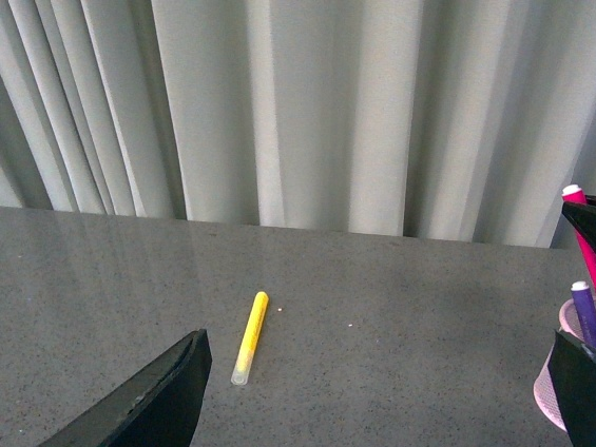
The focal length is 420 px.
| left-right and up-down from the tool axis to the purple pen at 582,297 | 19.7 cm to the right; 13.3 cm down |
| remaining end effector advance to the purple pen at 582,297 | 20.9 cm |
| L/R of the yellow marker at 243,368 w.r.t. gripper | left |
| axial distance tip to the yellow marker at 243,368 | 23.0 cm |
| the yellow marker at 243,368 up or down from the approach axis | down |
